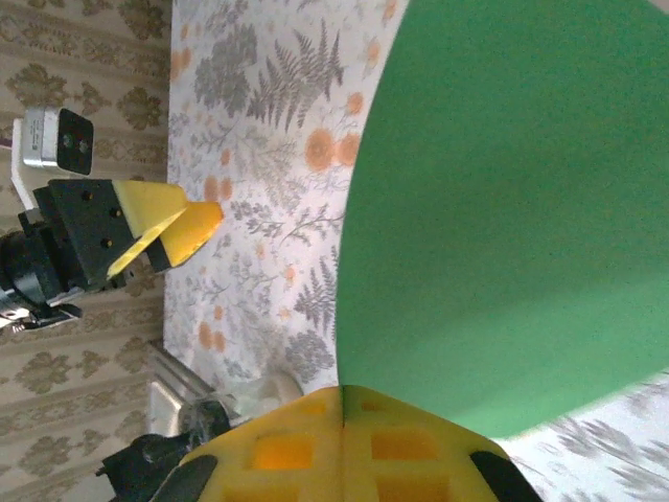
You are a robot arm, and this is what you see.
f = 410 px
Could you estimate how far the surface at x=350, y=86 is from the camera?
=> 0.357 m
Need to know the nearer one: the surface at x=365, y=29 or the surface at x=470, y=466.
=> the surface at x=470, y=466
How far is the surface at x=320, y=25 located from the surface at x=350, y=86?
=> 0.076 m
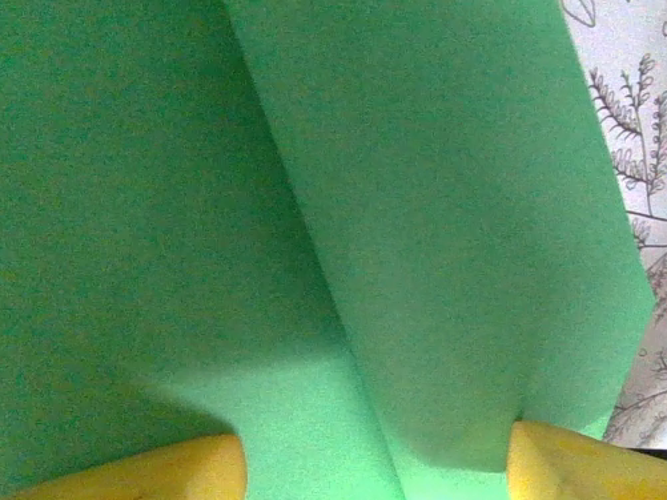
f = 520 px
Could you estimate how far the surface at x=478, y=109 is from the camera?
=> 0.079 m
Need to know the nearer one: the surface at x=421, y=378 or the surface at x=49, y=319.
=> the surface at x=49, y=319
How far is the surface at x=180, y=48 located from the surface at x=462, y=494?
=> 0.095 m
